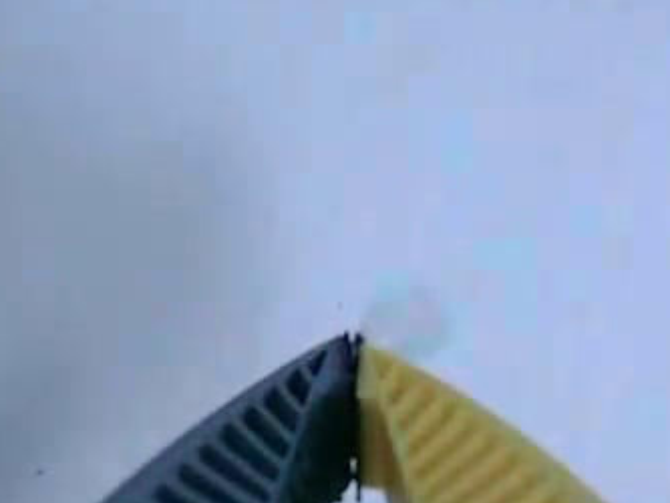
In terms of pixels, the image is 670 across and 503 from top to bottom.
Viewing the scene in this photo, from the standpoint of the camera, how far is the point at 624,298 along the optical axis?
0.630 feet

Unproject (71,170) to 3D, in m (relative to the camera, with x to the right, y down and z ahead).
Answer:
(-0.053, -0.017, 0.188)

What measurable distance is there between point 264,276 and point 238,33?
0.056m

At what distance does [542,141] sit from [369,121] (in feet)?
0.129

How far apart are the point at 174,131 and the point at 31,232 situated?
34mm

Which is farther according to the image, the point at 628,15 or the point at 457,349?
the point at 628,15

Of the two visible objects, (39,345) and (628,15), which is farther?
(628,15)

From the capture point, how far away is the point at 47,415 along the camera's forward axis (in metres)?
0.174

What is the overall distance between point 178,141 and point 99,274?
0.032m

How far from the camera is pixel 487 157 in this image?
0.650 feet

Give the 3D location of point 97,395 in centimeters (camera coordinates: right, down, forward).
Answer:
(-4.4, 2.7, 17.6)

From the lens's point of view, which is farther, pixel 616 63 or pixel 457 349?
pixel 616 63

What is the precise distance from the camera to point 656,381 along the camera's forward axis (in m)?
0.187

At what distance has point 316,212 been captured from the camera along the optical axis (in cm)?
19.1

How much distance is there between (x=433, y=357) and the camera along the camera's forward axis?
0.604 ft

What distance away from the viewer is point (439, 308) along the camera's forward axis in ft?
0.614

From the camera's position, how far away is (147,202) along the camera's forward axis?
0.617ft

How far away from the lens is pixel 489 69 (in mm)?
205

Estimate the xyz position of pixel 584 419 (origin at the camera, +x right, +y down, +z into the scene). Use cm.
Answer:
(5.1, 3.4, 18.4)
